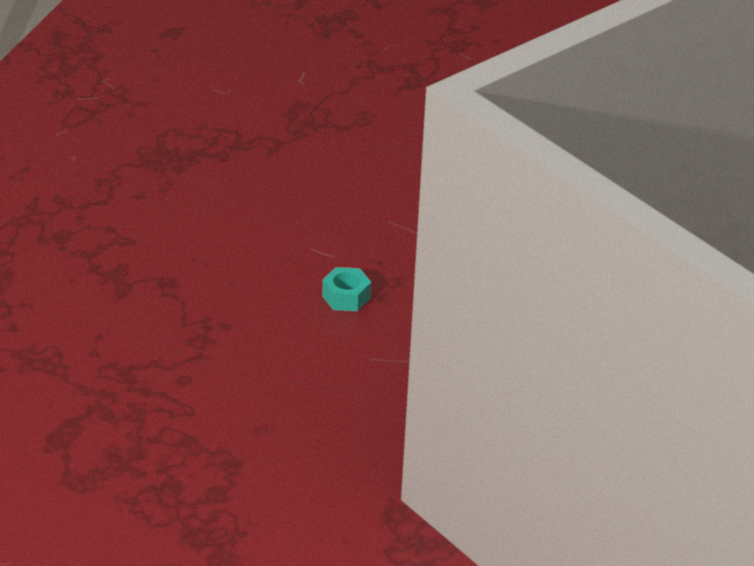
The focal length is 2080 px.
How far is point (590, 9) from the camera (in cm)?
98.0
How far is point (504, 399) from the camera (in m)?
0.646
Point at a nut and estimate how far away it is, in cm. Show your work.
Pixel: (346, 289)
Opposite edges: (322, 289), (370, 289)
Size in pixels = 370 - 322 = 48 px
Real size ≈ 1.8 cm
Distance from the camera = focal length * real size / size in pixels = 2080 * 1.8 / 48 = 78.0 cm
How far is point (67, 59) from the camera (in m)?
0.930
